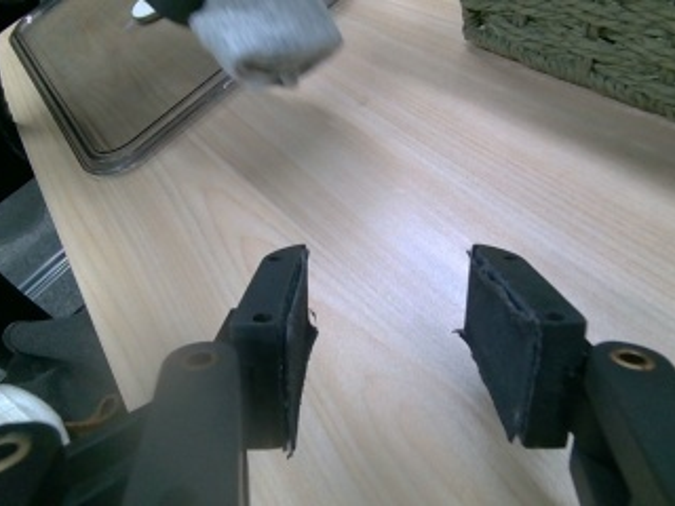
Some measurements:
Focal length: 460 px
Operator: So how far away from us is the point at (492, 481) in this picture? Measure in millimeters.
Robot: 115 mm
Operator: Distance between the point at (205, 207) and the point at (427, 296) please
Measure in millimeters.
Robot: 112 mm
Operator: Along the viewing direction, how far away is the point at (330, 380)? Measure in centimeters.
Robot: 14.4 cm
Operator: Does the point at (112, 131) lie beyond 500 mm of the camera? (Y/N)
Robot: N
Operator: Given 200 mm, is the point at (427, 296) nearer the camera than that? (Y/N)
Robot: Y
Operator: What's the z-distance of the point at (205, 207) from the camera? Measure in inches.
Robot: 8.2 in
